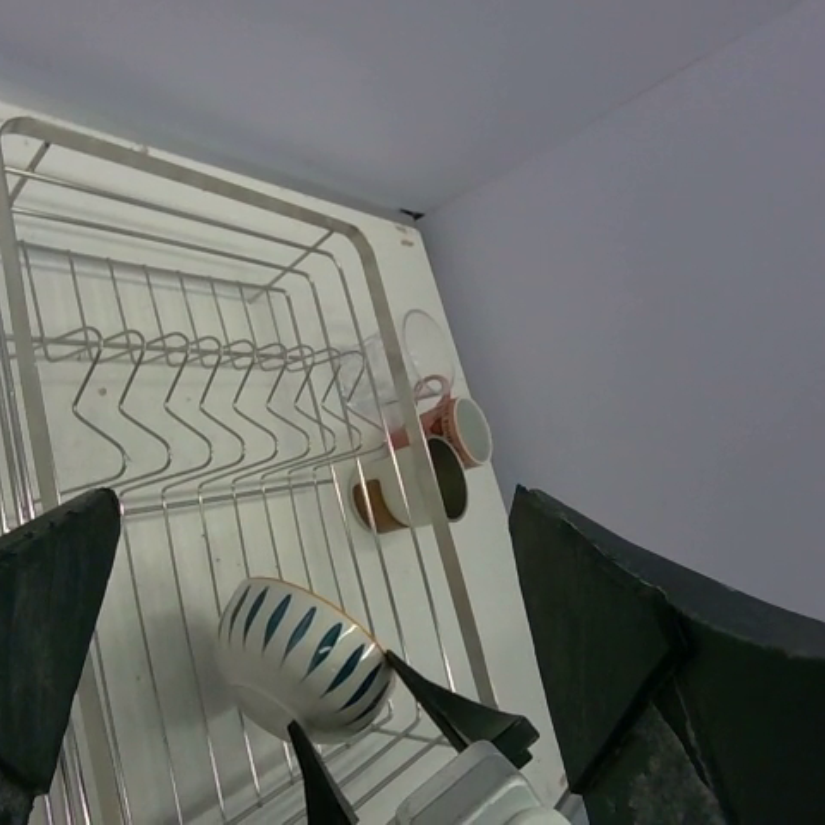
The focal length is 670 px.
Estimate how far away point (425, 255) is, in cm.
88.1
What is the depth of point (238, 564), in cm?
48.7
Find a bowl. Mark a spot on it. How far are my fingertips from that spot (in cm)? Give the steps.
Where the fingertips would meet: at (307, 528), depth ≈ 14.8 cm
Bowl: at (296, 650), depth ≈ 34.2 cm
Forward = object depth - fingertip depth = 34.2 - 14.8 = 19.4 cm
Right of the fingertips ≈ -1.6 cm
Down from the fingertips ≈ 9.4 cm
Distance = √(forward² + right² + down²) = √(19.4² + (-1.6)² + 9.4²) = 21.6 cm
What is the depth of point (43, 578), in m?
0.110
